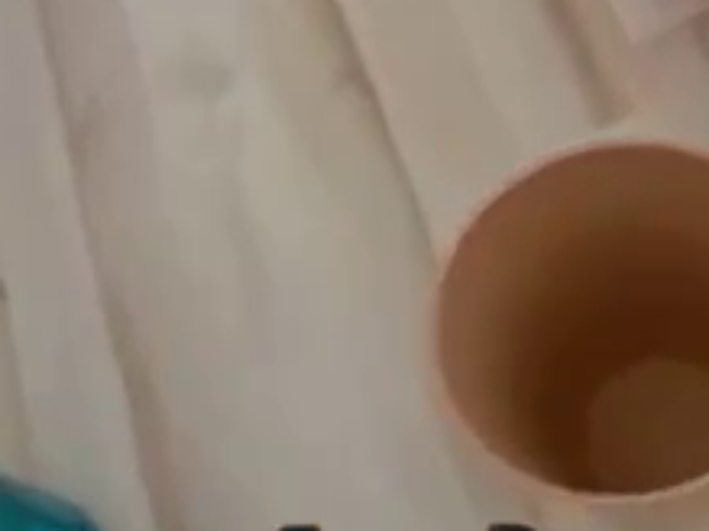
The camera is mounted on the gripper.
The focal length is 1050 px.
Input: Guess how far the spot at pixel (535, 293) is from the lens. (in cm) Tell me briefly.
Output: About 28.4cm from the camera.
Input: distance between the spot at pixel (247, 335) and the spot at pixel (225, 254) (cm)? Answer in a sentence.
Output: It's about 3.8cm.
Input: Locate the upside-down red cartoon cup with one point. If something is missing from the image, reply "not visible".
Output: not visible
Input: Does this frame include the orange cup? (yes/no)
Output: Yes.
